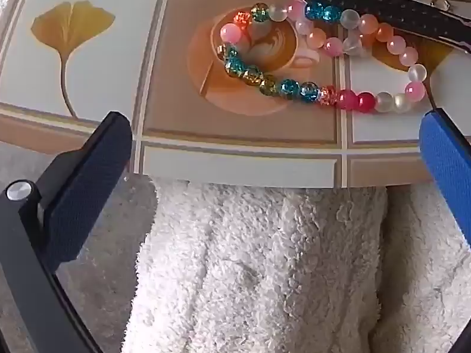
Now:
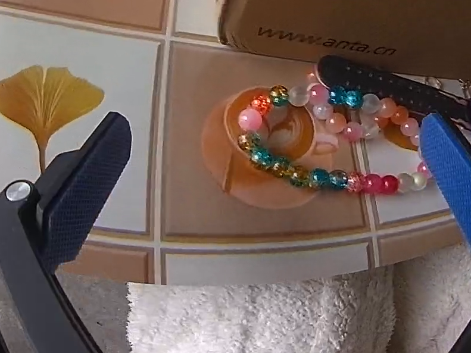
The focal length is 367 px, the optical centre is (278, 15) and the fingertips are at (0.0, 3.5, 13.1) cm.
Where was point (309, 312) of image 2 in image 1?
[269, 223]
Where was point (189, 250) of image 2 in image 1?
[164, 145]
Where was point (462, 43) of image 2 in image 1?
out of view
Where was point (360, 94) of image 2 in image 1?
[339, 9]
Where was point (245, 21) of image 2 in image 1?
out of view
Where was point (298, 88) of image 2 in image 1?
[277, 4]
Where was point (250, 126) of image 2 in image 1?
[229, 38]
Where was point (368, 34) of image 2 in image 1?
out of view
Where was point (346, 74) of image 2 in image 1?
out of view
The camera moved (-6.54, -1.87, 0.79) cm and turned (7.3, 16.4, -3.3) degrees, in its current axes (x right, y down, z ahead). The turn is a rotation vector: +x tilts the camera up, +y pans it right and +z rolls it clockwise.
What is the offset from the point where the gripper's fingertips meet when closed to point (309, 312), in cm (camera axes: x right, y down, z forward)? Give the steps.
Same point in image 1: (269, 223)
Lens distortion: too large to triangulate
Depth by eye ≈ 12.3 cm
Right of the camera ≈ 1.4 cm
Down from the camera ≈ 13.3 cm
From the fingertips = (right, down, depth) − fingertips = (1.4, 13.3, 12.3) − (0.0, 3.5, 13.1) = (1.4, 9.8, -0.8) cm
Would closing now pinch that exact spot? no
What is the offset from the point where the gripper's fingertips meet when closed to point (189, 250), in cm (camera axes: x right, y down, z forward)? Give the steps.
Same point in image 1: (164, 145)
Lens distortion: large, but it has little effect on this depth
Without the rotation = (164, 145) rotated by (-7.3, -16.4, 3.3) degrees = (10, 215)
Shift in x = 10 − 189 = -179 px
Pixels from centre = 10 − 278 = -268 px
Depth = (focal length × move right − pixels from centre × move ahead) / shift = (367 × (-6.54) − (-268) × 0.79) / (-179) = (-2400.18 − (-211.72)) / (-179) = -2188.46 / (-179) = 12.2 cm
Right of the camera ≈ -3.6 cm
Down from the camera ≈ 9.5 cm
From the fingertips = (right, down, depth) − fingertips = (-3.6, 9.5, 12.2) − (0.0, 3.5, 13.1) = (-3.6, 6.0, -0.9) cm
Would closing now pinch that exact spot? no
